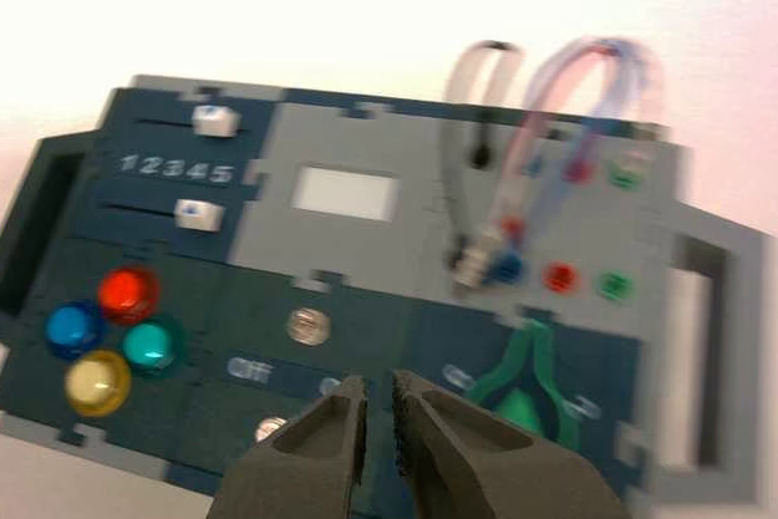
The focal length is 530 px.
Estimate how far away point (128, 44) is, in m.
0.450
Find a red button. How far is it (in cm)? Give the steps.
Position in the image: (130, 283)
Endpoints: (97, 295), (157, 295)
Span in the image = 157 - 97 = 60 px
Actual span ≈ 3.0 cm
Depth = focal length · actual span / span in the image = 530 · 3.0 / 60 = 26.5 cm
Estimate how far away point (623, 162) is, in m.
0.251
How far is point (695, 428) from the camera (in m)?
0.234
